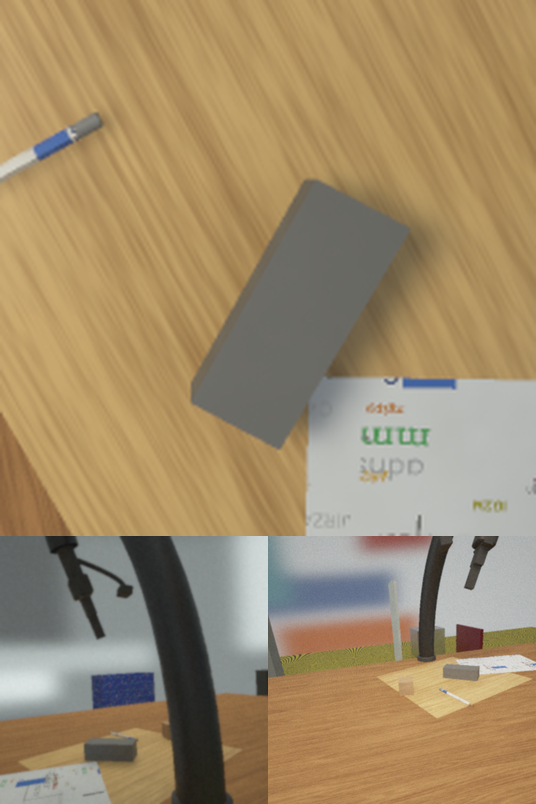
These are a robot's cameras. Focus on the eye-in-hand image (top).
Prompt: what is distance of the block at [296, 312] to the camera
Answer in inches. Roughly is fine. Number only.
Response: 15

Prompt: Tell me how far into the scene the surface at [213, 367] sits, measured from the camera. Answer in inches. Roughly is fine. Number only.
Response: 15

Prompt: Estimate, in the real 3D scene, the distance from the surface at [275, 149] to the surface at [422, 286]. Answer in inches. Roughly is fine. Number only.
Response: 4

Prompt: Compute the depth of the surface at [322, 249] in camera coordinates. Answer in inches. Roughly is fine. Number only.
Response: 15

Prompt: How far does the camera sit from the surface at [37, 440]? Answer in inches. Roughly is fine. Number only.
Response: 16

